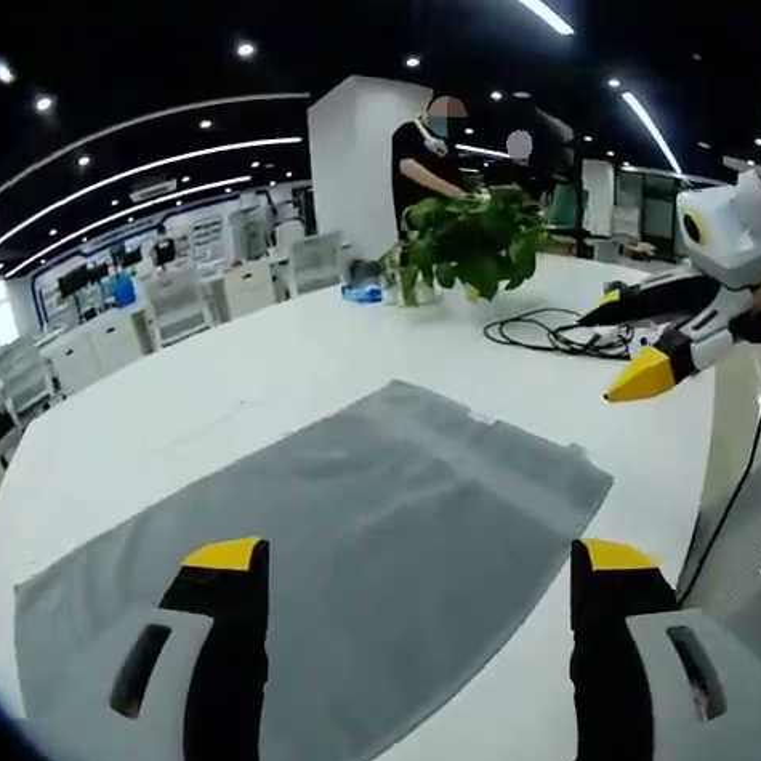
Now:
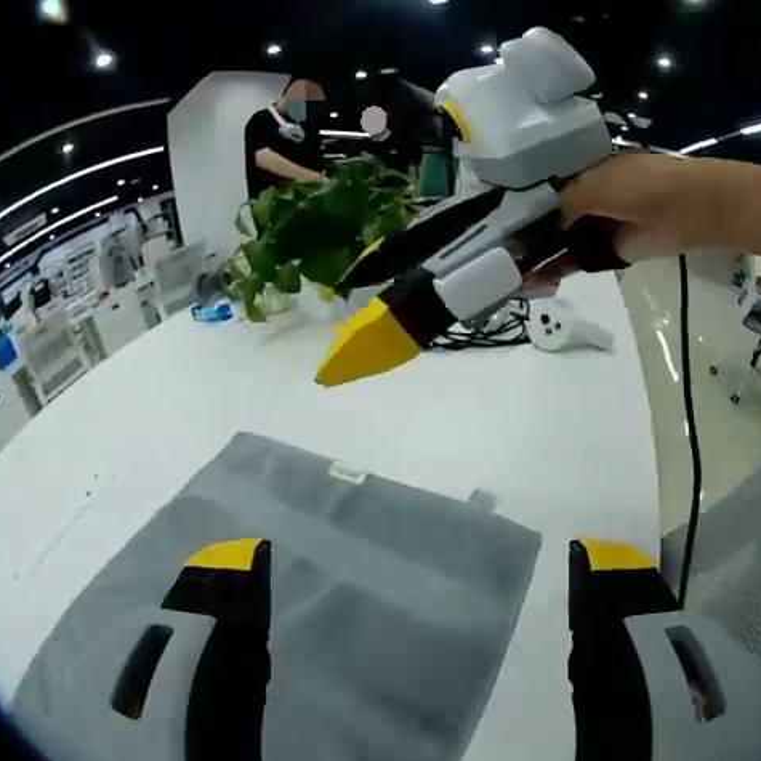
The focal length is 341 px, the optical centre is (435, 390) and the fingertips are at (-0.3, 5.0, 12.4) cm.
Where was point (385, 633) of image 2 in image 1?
[492, 517]
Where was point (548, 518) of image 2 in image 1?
[621, 470]
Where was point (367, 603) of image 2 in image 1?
[483, 495]
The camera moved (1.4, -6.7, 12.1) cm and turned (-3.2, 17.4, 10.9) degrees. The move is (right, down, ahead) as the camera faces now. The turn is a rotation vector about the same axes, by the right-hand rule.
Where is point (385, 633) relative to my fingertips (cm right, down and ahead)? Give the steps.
Same point in image 1: (492, 517)
Lens distortion: too large to triangulate
Depth ~ 18.1 cm
Right of the camera ~ -3.3 cm
Down from the camera ~ 16.1 cm
From the fingertips = (right, down, depth) - fingertips = (-3.3, 16.1, 18.1) - (-0.3, 5.0, 12.4) = (-3.0, 11.1, 5.7) cm
Between the fingers? no
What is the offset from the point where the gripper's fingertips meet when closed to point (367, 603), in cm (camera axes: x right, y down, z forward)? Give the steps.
Same point in image 1: (483, 495)
Lens distortion: too large to triangulate
Depth ~ 20.1 cm
Right of the camera ~ -4.8 cm
Down from the camera ~ 14.9 cm
From the fingertips = (right, down, depth) - fingertips = (-4.8, 14.9, 20.1) - (-0.3, 5.0, 12.4) = (-4.5, 9.9, 7.7) cm
Between the fingers? no
